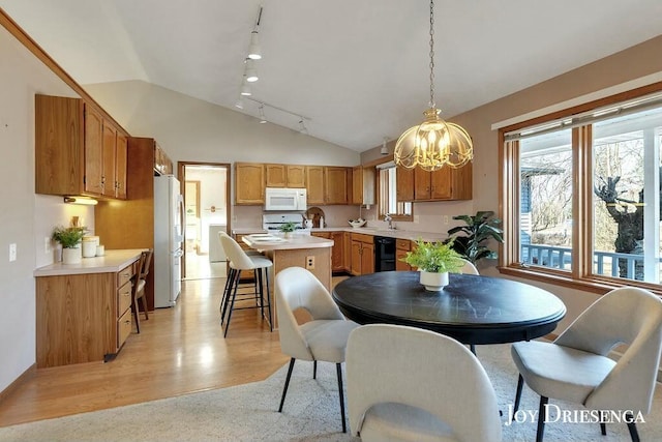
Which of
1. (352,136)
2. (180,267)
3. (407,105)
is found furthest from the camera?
(352,136)

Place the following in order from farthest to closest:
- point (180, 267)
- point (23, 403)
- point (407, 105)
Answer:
point (180, 267)
point (407, 105)
point (23, 403)

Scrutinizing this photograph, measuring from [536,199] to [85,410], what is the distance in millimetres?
4111

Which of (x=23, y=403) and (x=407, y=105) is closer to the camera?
(x=23, y=403)

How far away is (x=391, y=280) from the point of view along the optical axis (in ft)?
7.11

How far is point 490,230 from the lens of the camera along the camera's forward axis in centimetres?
348

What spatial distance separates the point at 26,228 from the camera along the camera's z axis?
2459mm

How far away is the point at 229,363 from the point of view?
2705mm

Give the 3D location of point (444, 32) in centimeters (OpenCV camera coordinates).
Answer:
(95, -157, 285)

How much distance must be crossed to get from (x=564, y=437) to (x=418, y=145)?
1860 millimetres

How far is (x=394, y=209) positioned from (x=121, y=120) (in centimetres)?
472

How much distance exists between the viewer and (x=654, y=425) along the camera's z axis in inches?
74.0

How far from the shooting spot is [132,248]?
160 inches

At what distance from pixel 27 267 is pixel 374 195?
524 centimetres

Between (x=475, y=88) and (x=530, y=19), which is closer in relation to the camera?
(x=530, y=19)

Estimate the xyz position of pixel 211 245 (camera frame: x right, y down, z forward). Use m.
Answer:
(-2.88, 0.60, 8.20)

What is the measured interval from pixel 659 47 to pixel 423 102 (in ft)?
7.20

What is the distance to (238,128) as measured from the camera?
6.21 metres

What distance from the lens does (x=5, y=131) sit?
2234 millimetres

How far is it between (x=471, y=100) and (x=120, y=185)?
406 centimetres

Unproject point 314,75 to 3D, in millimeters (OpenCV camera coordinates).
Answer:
(-196, -1780, 4156)

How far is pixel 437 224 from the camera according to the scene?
4883 millimetres

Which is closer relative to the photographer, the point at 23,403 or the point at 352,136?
the point at 23,403
